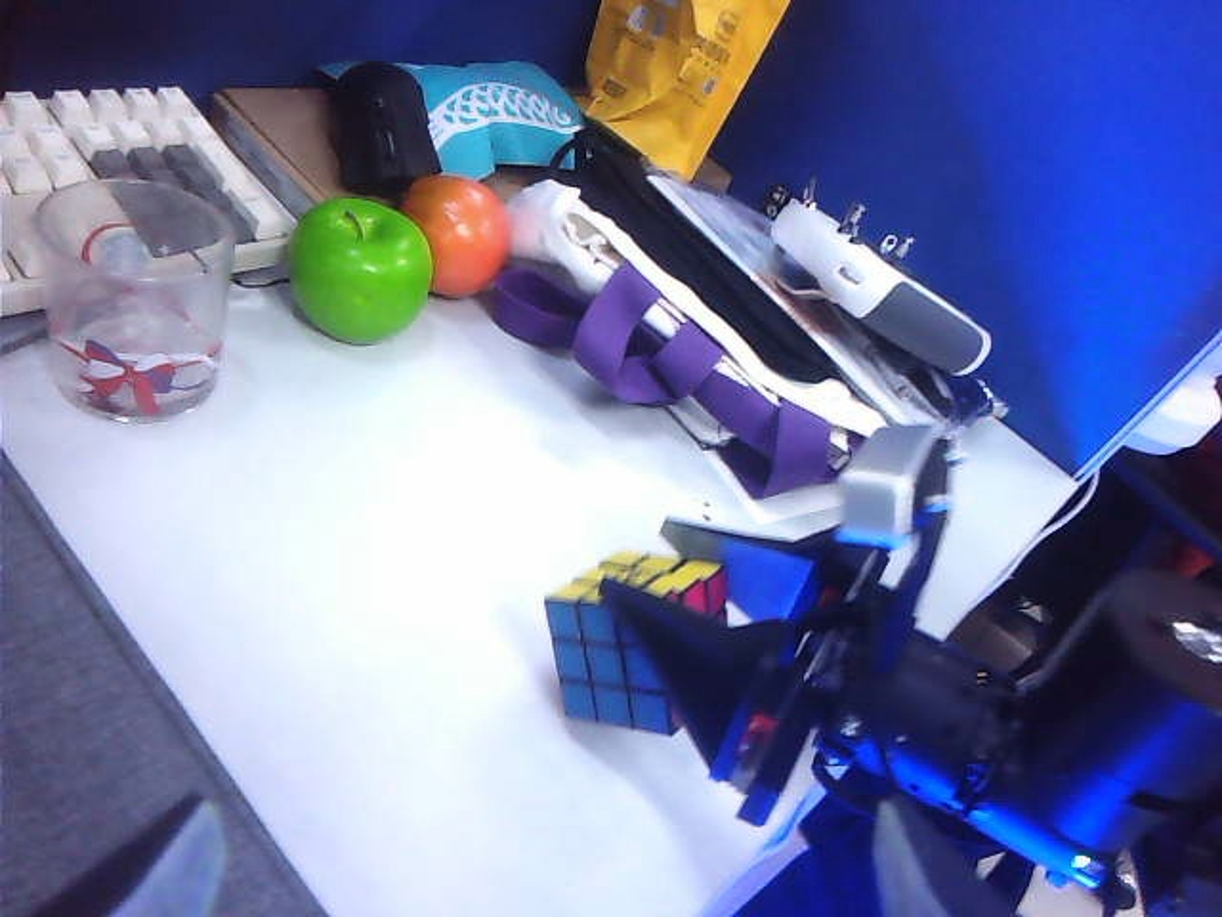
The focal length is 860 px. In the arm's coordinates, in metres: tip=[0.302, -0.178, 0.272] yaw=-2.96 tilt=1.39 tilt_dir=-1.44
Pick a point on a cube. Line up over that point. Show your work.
Cube: at (615, 646)
Going straight down, the gripper lands: below the picture
Error right in the picture ≈ 0.061 m
Error up in the picture ≈ 0.180 m
Picture right, in the arm's axes = (cos(yaw), sin(yaw)) = (cos(-2.96), sin(-2.96)) = (-0.984, -0.181)
Picture up, in the arm's axes = (-sin(yaw), cos(yaw)) = (0.181, -0.984)
Move = error right × picture right + error up × picture up = 0.061 × (-0.984, -0.181) + 0.180 × (0.181, -0.984) = (-0.027, -0.188) m
New position = tip + move = (0.302, -0.178) + (-0.027, -0.188) = (0.275, -0.366) m
Distance to move = √((-0.027)² + (-0.188)²) = 0.190 m
Lined up before moving (within 0.02 m)? 0.190 ≥ 0.02, so no
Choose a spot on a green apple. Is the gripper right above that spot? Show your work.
Green apple: at (358, 270)
Going straight down, the gripper lands: below the picture
Error right in the picture ≈ -0.099 m
Error up in the picture ≈ 0.382 m
Picture right, in the arm's axes = (cos(yaw), sin(yaw)) = (cos(-2.96), sin(-2.96)) = (-0.984, -0.181)
Picture up, in the arm's axes = (-sin(yaw), cos(yaw)) = (0.181, -0.984)
Move = error right × picture right + error up × picture up = -0.099 × (-0.984, -0.181) + 0.382 × (0.181, -0.984) = (0.167, -0.358) m
New position = tip + move = (0.302, -0.178) + (0.167, -0.358) = (0.469, -0.536) m
Distance to move = √(0.167² + (-0.358)²) = 0.395 m
Lined up (within 0.02 m)? 0.395 ≥ 0.02, so no
